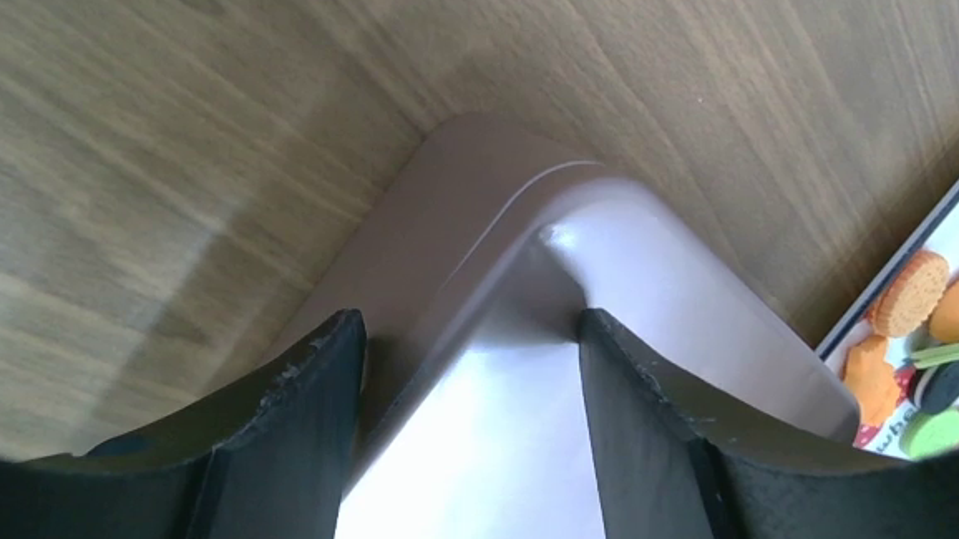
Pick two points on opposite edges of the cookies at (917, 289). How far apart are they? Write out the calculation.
Real size ~ 5.0 cm
Edge pixels: (878, 336), (945, 257)
Size in pixels = sqrt((945 - 878)**2 + (336 - 257)**2) = 104 px
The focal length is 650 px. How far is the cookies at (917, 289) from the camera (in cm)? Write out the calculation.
Distance = focal length * real size / size in pixels = 650 * 5.0 / 104 = 31.2 cm
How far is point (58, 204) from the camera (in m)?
0.149
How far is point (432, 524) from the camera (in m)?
0.151
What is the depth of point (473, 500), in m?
0.154
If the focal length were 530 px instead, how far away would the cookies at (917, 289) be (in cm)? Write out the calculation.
Distance = focal length * real size / size in pixels = 530 * 5.0 / 104 = 25.5 cm
